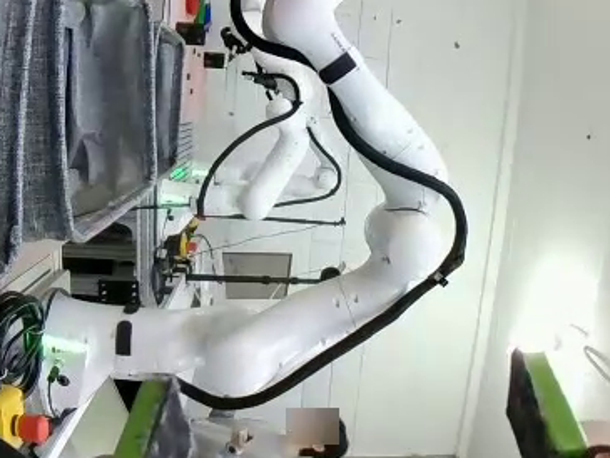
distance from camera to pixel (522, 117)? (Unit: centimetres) Around 343.9 cm
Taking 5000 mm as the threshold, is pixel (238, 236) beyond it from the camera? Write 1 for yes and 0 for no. 0
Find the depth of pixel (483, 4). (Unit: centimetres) Around 340.2 cm
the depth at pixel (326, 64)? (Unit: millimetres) Around 823 mm
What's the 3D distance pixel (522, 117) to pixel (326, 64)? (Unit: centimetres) Around 294.3 cm
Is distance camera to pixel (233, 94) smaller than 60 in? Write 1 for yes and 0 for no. 0
